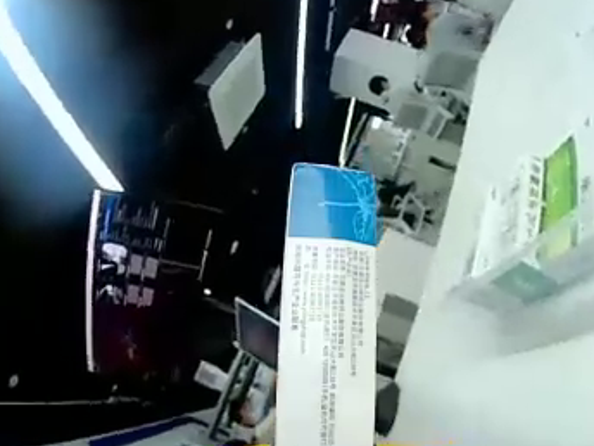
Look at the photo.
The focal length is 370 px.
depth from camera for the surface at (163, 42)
About 249 centimetres.
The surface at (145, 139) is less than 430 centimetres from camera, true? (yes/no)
Yes.
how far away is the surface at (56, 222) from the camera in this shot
About 213 centimetres.
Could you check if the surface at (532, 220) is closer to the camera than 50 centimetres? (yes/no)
Yes.
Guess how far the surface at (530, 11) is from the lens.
About 56 centimetres.
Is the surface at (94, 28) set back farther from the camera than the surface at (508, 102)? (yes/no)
Yes.
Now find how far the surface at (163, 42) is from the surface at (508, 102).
About 267 centimetres.
